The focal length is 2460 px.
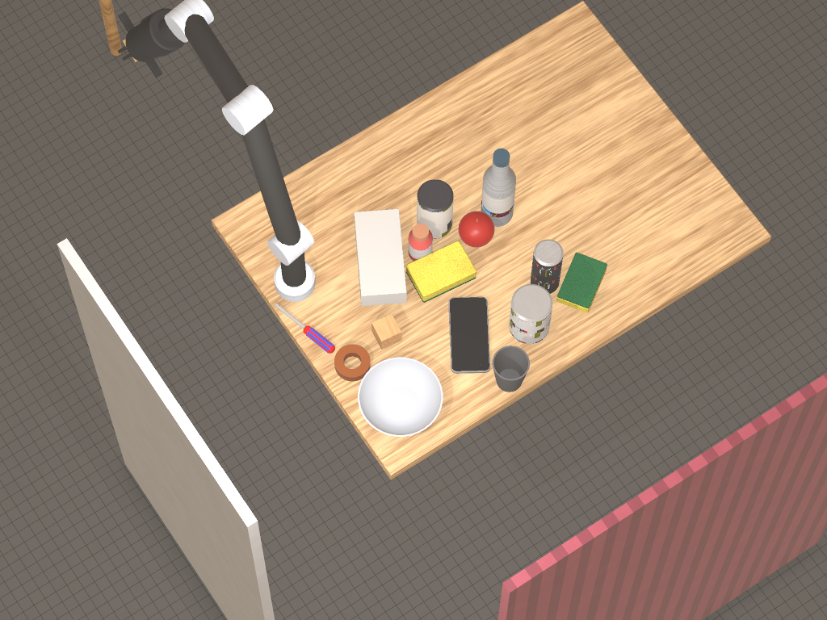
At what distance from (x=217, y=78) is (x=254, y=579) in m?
0.929

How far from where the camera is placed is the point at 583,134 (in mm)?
4635

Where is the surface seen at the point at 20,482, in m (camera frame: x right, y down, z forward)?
(-0.849, 0.373, 5.327)

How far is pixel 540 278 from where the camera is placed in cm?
444.2

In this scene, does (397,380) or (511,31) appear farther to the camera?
(511,31)

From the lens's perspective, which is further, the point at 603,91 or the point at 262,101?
the point at 603,91

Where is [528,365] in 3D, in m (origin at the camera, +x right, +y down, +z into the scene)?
(0.204, 0.098, 4.362)

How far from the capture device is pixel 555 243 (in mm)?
4398

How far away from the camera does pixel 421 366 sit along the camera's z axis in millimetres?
4416

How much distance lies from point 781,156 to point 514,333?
4.672 ft

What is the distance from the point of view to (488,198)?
446.5cm

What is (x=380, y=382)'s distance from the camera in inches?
174.23

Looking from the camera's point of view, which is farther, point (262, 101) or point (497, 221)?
point (497, 221)

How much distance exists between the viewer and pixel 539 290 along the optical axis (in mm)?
4389

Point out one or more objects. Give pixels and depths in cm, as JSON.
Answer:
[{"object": "box", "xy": [380, 257], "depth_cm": 448.0}, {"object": "can", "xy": [435, 207], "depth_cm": 443.9}]

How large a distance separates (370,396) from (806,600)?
4.290 ft

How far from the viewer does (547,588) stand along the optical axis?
410.1cm

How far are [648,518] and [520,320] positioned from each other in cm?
46.5
